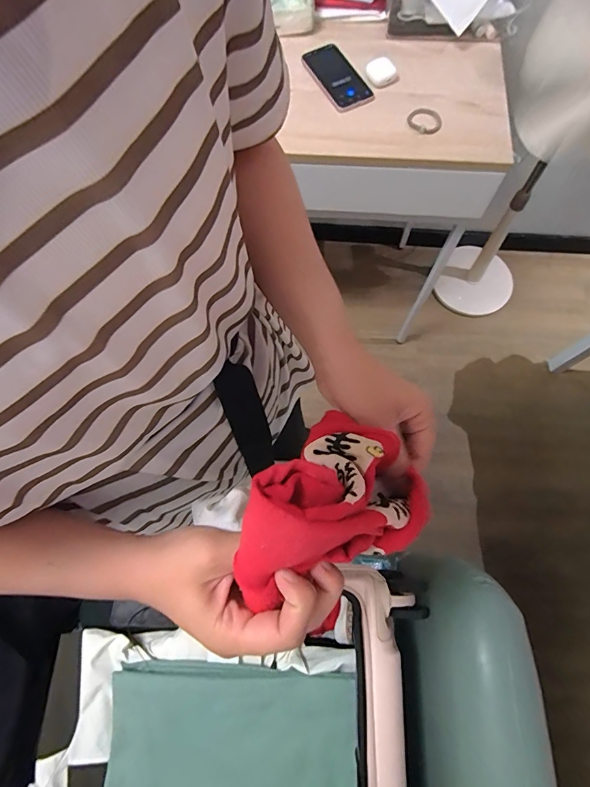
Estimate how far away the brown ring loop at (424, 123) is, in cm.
69.0
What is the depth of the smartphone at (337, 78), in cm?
71.9
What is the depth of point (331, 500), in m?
0.19
